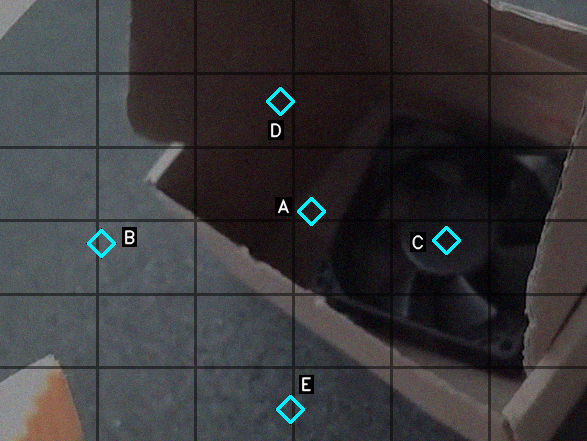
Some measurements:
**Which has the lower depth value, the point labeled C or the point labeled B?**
The point labeled C is nearer.

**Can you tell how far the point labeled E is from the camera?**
33.1 centimetres from the camera.

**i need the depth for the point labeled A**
Its depth is about 37.4 centimetres.

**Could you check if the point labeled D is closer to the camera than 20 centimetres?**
no

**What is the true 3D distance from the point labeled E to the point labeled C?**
About 10.0 centimetres apart.

